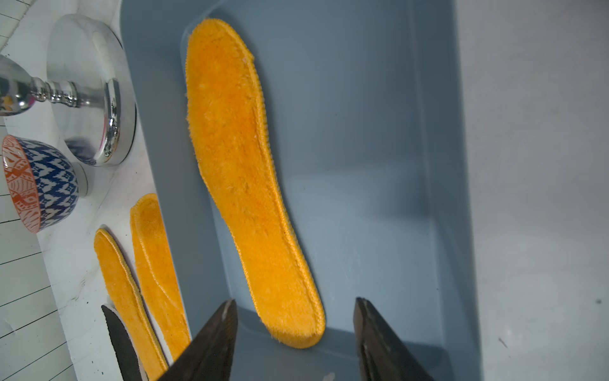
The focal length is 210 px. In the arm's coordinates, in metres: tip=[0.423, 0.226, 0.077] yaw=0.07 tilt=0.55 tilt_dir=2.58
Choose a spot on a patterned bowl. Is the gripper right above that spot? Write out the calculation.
Patterned bowl: at (54, 195)
Where the gripper would land: (335, 258)
Offset right in the image ≈ -0.344 m
Offset up in the image ≈ 0.018 m
Image right, in the arm's axes = (cos(yaw), sin(yaw)) = (cos(0.07), sin(0.07)) = (0.998, 0.070)
Image up, in the arm's axes = (-sin(yaw), cos(yaw)) = (-0.070, 0.998)
Move = offset right × image right + offset up × image up = -0.344 × (0.998, 0.070) + 0.018 × (-0.070, 0.998) = (-0.345, -0.006) m
Goal = tip + move = (0.423, 0.226) + (-0.345, -0.006) = (0.078, 0.220) m
Distance to move = √((-0.345)² + (-0.006)²) = 0.345 m
Lined up (within 0.02 m)? 0.345 ≥ 0.02, so no
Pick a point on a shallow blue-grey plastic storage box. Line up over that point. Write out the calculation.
Shallow blue-grey plastic storage box: at (356, 62)
Where the gripper would land: (335, 258)
Offset right in the image ≈ 0.010 m
Offset up in the image ≈ 0.113 m
Image right, in the arm's axes = (cos(yaw), sin(yaw)) = (cos(0.07), sin(0.07)) = (0.998, 0.070)
Image up, in the arm's axes = (-sin(yaw), cos(yaw)) = (-0.070, 0.998)
Move = offset right × image right + offset up × image up = 0.010 × (0.998, 0.070) + 0.113 × (-0.070, 0.998) = (0.002, 0.113) m
Goal = tip + move = (0.423, 0.226) + (0.002, 0.113) = (0.425, 0.339) m
Distance to move = √(0.002² + 0.113²) = 0.113 m
Lined up before moving (within 0.02 m)? 0.113 ≥ 0.02, so no
